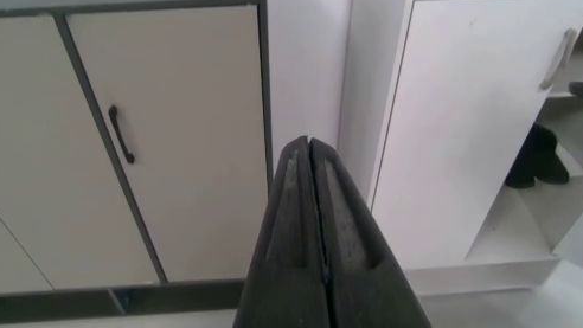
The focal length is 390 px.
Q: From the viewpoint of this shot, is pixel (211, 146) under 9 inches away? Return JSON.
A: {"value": false}
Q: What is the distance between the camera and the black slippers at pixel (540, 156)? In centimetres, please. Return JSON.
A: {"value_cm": 76.6}
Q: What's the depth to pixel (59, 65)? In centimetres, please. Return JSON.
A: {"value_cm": 45.9}
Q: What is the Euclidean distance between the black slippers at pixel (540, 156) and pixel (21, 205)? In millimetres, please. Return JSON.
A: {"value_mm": 932}
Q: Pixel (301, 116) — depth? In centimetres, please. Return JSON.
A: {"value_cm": 85.7}
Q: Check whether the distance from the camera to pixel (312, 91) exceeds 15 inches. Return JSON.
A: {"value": true}
